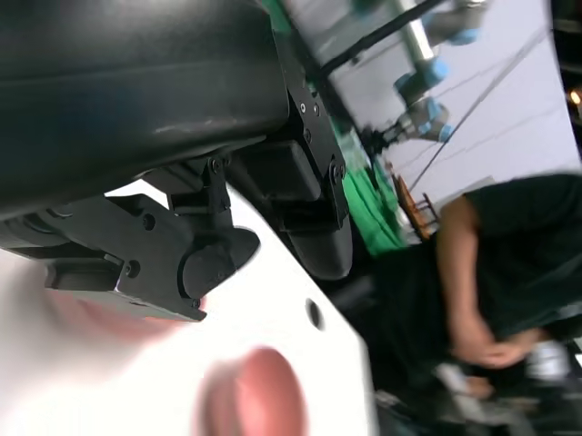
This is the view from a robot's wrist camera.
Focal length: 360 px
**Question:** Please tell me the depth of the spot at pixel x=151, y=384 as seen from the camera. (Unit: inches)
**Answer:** 12.3

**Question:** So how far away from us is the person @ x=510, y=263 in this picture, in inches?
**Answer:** 32.8

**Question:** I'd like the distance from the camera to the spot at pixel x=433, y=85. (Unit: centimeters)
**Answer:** 116.9

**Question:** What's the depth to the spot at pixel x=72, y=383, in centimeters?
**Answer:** 25.7

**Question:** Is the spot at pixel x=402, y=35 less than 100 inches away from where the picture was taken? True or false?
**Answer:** true

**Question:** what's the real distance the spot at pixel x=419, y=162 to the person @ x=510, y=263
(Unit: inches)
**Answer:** 49.5

